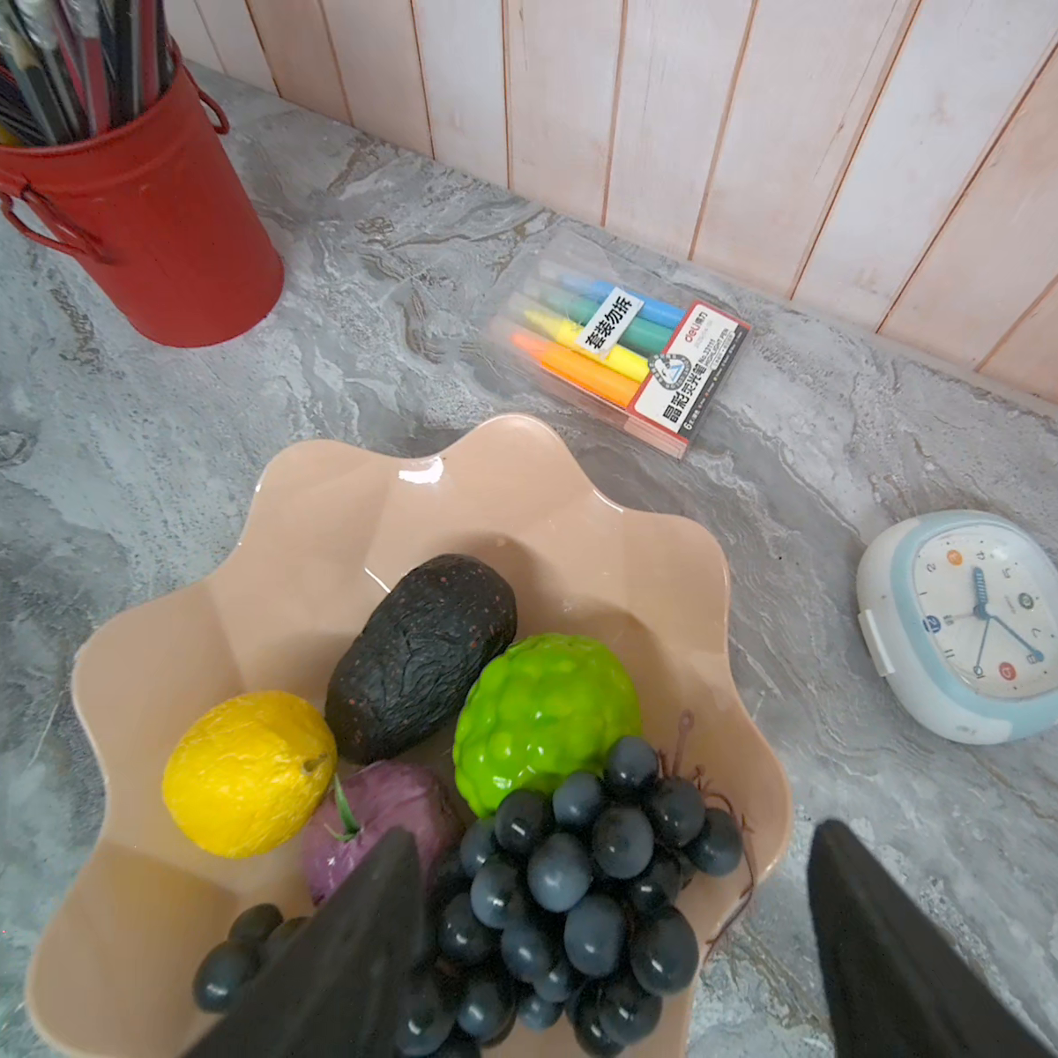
direct distance the bumpy lime-green ball at pixel x=555, y=703–the dark avocado at pixel x=443, y=622:
5.6 centimeters
Euclidean distance the white clock at pixel x=965, y=604 to the yellow ball at pixel x=249, y=769:
30.1 centimeters
the yellow ball at pixel x=249, y=769 span across:
4.9 centimeters
